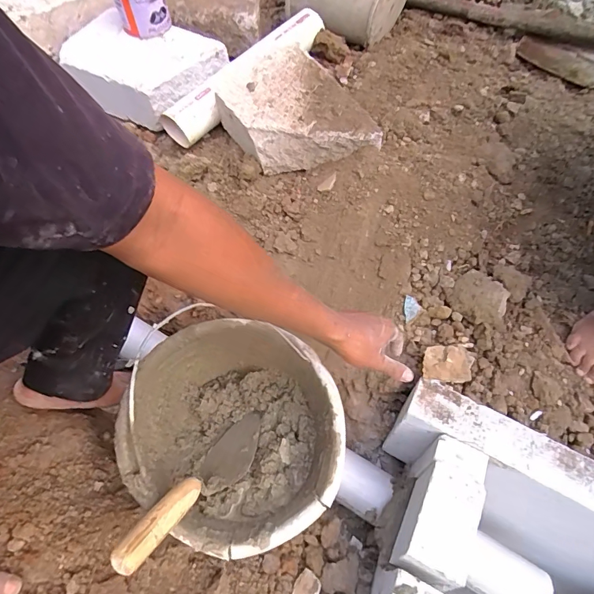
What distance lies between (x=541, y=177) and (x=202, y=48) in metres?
0.697

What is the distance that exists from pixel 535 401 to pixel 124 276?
2.075 ft

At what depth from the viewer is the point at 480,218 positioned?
29.41 inches

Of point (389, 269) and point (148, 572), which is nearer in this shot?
point (148, 572)

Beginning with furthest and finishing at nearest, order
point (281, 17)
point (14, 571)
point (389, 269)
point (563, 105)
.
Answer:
point (281, 17) → point (563, 105) → point (389, 269) → point (14, 571)

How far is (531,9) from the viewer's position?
0.957 metres

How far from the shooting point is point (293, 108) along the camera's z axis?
710 millimetres

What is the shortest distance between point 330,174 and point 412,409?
0.441m

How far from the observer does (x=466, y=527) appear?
0.521m

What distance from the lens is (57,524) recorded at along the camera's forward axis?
1.672 feet

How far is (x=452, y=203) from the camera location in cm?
72.8

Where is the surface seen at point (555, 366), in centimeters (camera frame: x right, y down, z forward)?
(44.1, 11.9, 68.6)

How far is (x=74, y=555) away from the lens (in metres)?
0.480

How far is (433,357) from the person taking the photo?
2.155 feet

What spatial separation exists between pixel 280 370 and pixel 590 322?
1.797 feet

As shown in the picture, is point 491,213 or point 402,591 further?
point 491,213

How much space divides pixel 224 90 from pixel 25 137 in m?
0.589

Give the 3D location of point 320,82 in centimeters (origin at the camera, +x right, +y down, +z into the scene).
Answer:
(4.4, -39.4, 73.7)

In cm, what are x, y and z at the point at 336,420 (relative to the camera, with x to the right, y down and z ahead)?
(5.2, 16.3, 53.1)

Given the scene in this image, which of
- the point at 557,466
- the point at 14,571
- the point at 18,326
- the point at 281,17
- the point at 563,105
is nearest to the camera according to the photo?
the point at 18,326

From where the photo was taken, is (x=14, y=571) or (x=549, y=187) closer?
(x=14, y=571)

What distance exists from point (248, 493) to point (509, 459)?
1.238 ft

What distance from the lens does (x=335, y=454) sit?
51.9 centimetres
